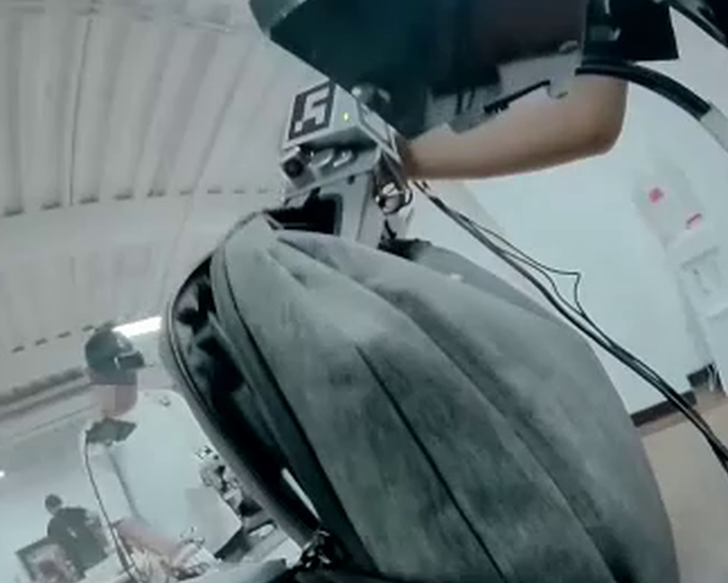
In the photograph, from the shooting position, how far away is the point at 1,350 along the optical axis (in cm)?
202.0

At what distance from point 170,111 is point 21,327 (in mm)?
2247

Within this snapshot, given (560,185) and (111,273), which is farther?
(111,273)

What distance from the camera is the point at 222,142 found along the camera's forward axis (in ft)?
7.45

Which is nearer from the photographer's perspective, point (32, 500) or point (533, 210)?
point (533, 210)

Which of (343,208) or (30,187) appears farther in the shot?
(30,187)

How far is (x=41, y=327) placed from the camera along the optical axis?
7.436 feet

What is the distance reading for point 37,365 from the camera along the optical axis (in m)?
2.28

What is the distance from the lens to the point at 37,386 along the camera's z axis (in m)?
2.67

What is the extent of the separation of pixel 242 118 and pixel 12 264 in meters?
1.72

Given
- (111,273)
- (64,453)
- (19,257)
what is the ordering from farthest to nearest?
(64,453), (111,273), (19,257)

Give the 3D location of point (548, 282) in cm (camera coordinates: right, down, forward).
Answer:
(106.3, -8.7, 196.0)

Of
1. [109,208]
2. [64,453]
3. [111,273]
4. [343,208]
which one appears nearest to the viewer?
[343,208]

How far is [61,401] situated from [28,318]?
140.7cm

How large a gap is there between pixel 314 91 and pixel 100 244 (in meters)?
2.19

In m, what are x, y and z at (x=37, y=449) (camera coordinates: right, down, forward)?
(-4.234, 1.821, 2.828)

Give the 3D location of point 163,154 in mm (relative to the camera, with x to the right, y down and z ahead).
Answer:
(-1236, -962, 1998)

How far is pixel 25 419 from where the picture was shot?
243.5cm

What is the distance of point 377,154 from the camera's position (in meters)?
0.30

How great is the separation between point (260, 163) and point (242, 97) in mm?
665

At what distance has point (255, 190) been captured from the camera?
293.8 centimetres

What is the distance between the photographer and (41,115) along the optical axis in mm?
1233

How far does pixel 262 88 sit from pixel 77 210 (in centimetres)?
140.5
